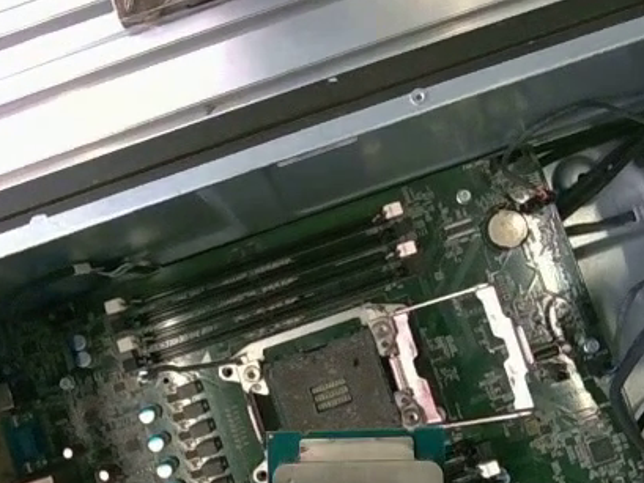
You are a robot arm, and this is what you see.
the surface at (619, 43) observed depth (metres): 0.18
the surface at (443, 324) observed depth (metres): 0.32
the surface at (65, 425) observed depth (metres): 0.32
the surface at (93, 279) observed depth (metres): 0.31
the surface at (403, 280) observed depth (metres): 0.32
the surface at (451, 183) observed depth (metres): 0.33
